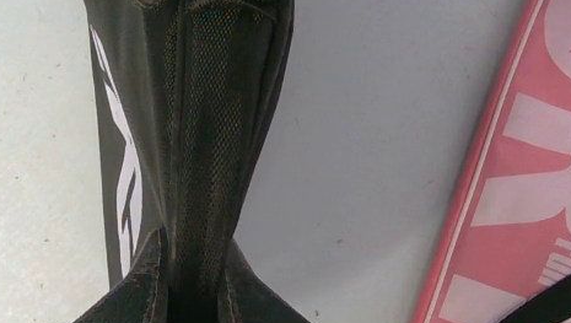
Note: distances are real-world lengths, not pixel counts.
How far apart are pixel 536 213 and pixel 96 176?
10.25 inches

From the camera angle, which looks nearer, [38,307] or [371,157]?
[38,307]

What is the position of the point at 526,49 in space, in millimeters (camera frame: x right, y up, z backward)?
(142, 67, -349)

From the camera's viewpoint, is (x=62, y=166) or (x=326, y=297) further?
(x=326, y=297)

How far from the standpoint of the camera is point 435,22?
355mm

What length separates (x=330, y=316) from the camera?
0.333m

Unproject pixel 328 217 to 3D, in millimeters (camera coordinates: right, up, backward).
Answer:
(25, -35, -335)

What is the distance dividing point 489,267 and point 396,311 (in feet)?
0.197

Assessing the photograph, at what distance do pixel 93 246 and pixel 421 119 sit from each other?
217 millimetres

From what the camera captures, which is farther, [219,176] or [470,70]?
[470,70]

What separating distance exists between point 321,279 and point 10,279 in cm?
18.9

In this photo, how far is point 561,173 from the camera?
339mm

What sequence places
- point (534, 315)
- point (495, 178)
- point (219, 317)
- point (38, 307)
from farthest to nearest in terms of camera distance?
point (495, 178) > point (534, 315) > point (38, 307) > point (219, 317)

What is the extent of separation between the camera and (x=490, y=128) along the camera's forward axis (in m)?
0.344

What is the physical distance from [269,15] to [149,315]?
0.058m

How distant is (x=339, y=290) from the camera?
33.5 centimetres

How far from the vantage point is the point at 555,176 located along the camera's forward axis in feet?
1.112

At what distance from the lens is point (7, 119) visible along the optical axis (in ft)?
0.966

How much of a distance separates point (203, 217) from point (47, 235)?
23.6 cm

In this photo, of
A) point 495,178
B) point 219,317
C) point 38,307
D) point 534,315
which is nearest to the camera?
point 219,317

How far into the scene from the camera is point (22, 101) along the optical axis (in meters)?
0.297

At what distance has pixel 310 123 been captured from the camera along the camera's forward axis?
1.098ft

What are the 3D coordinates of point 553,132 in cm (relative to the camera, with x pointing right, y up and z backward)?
(15.6, 1.7, -34.4)
